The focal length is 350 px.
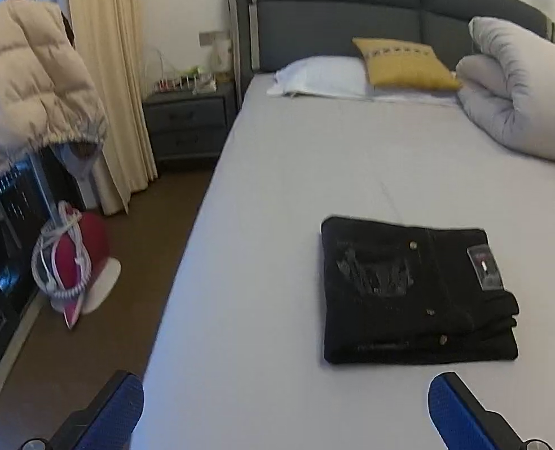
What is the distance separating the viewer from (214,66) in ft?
5.984

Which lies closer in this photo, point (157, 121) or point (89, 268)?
point (89, 268)

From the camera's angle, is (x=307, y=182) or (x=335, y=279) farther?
(x=307, y=182)

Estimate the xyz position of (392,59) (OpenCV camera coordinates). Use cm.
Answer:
(47.5, -72.5, 131.1)

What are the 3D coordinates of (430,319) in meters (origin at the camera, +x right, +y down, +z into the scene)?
(0.174, 0.103, 0.354)

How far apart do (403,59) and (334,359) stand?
1.382 metres

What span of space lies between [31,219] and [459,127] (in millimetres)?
1771

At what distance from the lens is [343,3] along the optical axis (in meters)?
1.557

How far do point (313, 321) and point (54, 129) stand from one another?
0.938 meters

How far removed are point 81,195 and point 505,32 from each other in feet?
6.450

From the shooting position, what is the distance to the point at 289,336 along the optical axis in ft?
1.275

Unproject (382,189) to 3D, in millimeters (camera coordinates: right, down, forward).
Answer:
(211, -76, 676)

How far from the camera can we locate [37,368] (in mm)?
926

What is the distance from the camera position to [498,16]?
1.467m

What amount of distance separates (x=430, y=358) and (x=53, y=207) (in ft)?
3.903

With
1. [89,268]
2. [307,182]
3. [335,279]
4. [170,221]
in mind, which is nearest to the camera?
[335,279]

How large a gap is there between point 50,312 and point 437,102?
1800mm

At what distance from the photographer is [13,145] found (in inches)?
27.51

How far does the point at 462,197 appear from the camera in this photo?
2.138 feet

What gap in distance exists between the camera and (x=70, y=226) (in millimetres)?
1035

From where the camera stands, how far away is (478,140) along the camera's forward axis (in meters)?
0.955

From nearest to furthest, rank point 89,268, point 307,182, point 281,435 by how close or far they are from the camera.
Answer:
point 281,435 → point 307,182 → point 89,268

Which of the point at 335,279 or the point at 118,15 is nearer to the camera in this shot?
the point at 335,279
